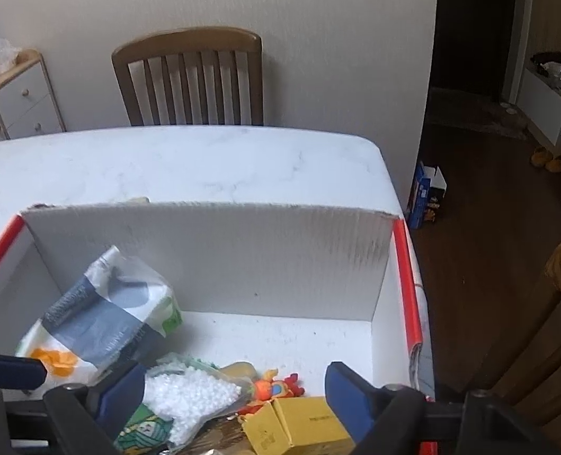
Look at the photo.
Need to know the nearer one: the point at <291, 184> or the point at <449, 127>.
1. the point at <449, 127> 2. the point at <291, 184>
2
So is the point at <506, 87> further from the camera than 1 metre, would you say?
1. No 2. Yes
2
what depth is the point at <412, 226> at
1. 0.8 metres 2. 0.4 metres 3. 1.5 metres 4. 2.9 metres
3
So how far away from us is the point at <364, 49> in this picture?
1. 0.5 metres 2. 1.1 metres
2
The point at <210, 436> and the point at <481, 227>: how much farther off is the second one?
1. 5.4 metres 2. 1.3 metres 3. 2.7 metres 4. 0.7 metres
2
In three-dimensional space, how far apart are the point at <481, 227> and the point at <364, 49>?
1. 0.6 metres 2. 0.9 metres
2
